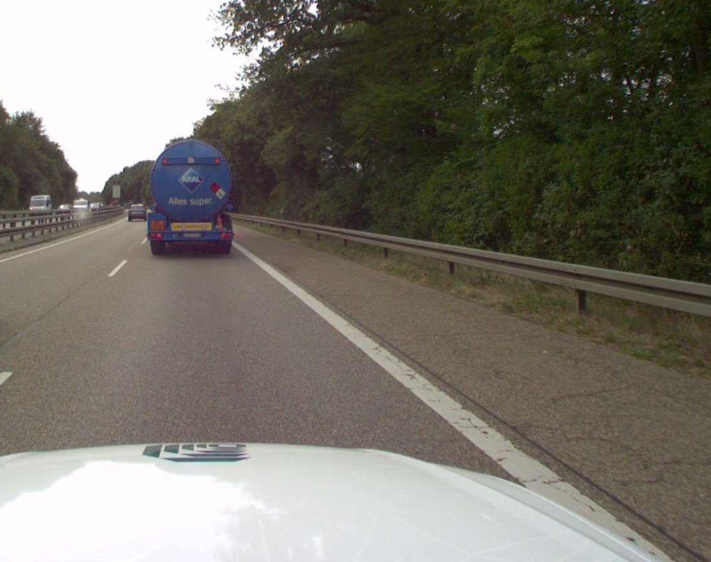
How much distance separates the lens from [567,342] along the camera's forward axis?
7.75 meters

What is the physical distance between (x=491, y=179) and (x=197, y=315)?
33.0 feet

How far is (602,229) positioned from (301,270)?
5897mm

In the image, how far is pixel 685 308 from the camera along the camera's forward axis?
7411 millimetres

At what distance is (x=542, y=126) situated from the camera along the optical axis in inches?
736

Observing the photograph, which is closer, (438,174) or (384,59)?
(438,174)

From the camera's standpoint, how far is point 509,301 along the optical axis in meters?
10.1

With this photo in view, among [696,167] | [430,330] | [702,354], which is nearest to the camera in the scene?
[702,354]

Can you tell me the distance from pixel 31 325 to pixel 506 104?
14078 mm

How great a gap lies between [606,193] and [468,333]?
5.90 metres

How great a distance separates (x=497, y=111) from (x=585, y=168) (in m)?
4.77

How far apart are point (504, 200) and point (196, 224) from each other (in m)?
7.64

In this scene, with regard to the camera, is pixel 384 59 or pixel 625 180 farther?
pixel 384 59

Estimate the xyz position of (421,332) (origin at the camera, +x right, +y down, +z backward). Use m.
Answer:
(0.67, 0.57, -8.06)

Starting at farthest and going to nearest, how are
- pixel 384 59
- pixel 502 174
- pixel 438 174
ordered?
pixel 384 59
pixel 438 174
pixel 502 174

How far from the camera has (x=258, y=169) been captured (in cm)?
5487

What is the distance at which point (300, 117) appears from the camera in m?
31.8

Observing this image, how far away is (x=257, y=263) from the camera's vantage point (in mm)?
16290

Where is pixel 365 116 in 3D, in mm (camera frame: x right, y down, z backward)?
(238, -5794, -23012)

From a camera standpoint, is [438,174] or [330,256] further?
[438,174]

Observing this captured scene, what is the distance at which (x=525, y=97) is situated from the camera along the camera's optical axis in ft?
54.9

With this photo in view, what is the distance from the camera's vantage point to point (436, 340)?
7.58 m

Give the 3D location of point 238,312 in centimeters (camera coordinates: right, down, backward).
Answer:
(-167, 44, -892)
